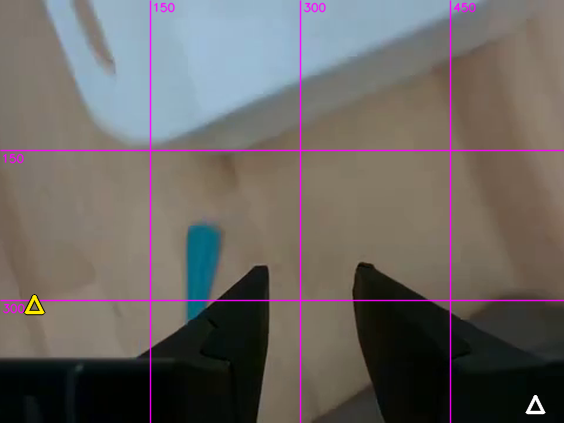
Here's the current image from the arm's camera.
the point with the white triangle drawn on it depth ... 1.7 in
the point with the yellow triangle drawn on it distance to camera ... 8.1 in
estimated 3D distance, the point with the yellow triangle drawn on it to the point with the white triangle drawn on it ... 9.2 in
